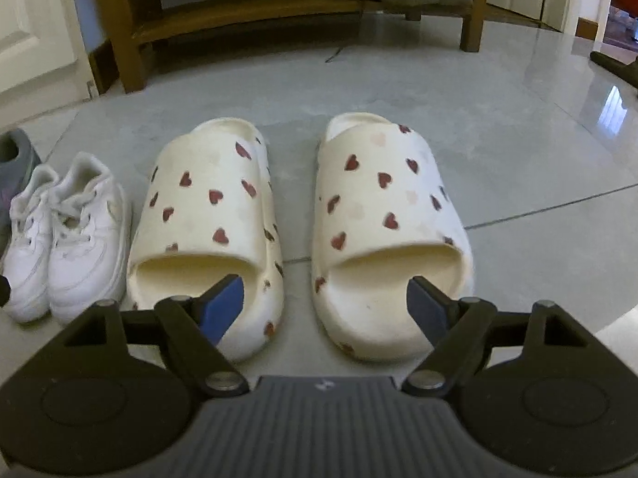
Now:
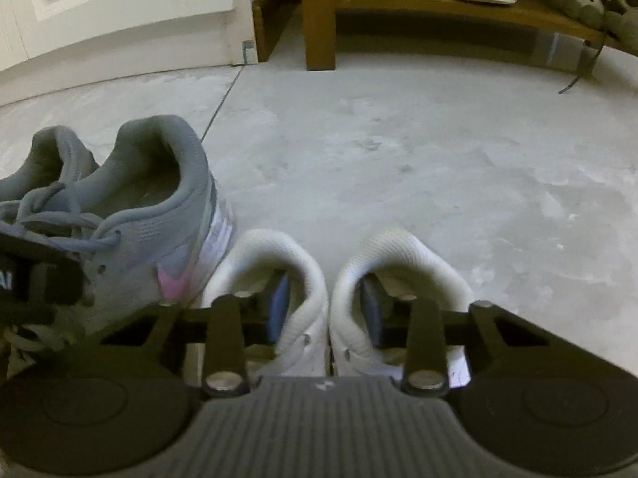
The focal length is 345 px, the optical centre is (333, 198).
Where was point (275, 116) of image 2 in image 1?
[95, 127]
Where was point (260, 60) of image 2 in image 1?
[100, 93]
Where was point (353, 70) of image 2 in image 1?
[159, 86]
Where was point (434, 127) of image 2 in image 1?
[188, 110]
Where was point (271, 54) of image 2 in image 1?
[110, 87]
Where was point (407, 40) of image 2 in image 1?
[209, 55]
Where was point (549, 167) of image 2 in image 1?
[268, 114]
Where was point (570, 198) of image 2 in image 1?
[274, 130]
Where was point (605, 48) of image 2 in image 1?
[428, 18]
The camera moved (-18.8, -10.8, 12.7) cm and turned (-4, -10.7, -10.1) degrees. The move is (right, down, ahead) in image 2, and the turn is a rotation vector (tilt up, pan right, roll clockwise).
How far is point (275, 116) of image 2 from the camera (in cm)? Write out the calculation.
Same point in image 1: (95, 127)
Lens distortion: too large to triangulate
Depth ≈ 33.5 cm
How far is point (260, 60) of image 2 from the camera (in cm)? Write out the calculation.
Same point in image 1: (100, 93)
Lens distortion: too large to triangulate
Depth ≈ 43.0 cm
